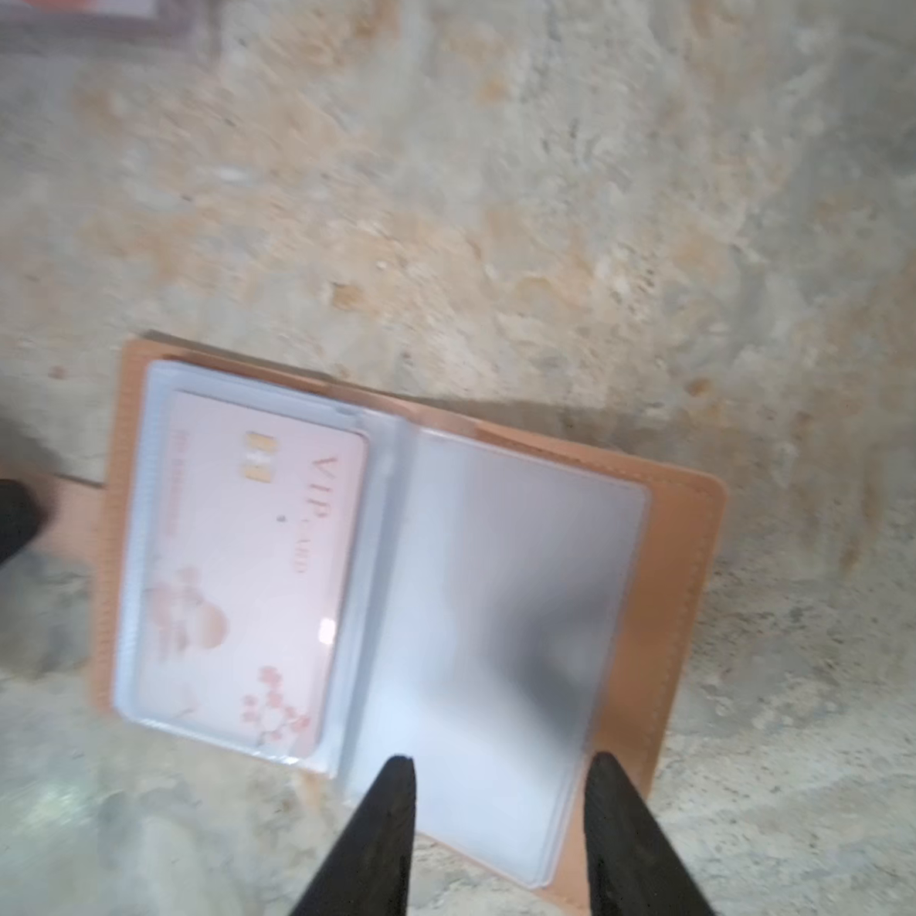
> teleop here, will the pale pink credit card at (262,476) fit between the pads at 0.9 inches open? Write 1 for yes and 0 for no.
0
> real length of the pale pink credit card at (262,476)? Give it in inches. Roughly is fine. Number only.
4
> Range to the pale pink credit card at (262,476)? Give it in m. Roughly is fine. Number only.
0.14
